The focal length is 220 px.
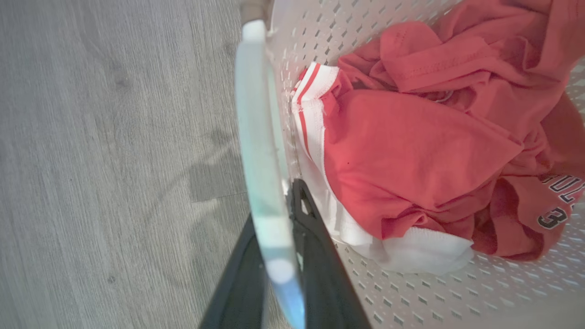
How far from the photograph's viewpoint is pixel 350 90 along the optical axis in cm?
17.3

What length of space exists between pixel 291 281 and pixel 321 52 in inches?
5.87

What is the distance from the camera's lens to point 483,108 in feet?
0.521

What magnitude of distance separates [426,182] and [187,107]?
0.885 feet

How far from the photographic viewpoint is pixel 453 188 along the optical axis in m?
0.162

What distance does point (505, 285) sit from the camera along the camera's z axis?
151 mm

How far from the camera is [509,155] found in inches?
5.93

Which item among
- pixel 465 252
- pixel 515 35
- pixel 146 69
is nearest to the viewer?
pixel 515 35

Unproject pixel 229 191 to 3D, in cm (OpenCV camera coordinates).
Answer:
(-7.9, 4.3, 28.5)

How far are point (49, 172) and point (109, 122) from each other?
10.5 cm

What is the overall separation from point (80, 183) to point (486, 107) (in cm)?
43.5

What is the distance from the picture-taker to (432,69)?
151mm

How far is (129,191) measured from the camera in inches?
11.01

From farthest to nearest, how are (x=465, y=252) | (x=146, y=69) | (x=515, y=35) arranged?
(x=146, y=69) > (x=465, y=252) > (x=515, y=35)

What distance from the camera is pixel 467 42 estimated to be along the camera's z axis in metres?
0.147

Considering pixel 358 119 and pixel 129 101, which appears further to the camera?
pixel 129 101

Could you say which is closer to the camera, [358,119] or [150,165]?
[358,119]

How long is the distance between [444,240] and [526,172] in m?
0.093

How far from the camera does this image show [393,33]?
0.161m

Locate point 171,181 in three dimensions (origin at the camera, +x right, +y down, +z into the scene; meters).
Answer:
(-0.152, 0.029, 0.281)

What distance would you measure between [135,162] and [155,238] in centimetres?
9.9

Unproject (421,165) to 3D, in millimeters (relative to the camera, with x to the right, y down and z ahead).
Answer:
(95, 5, 163)
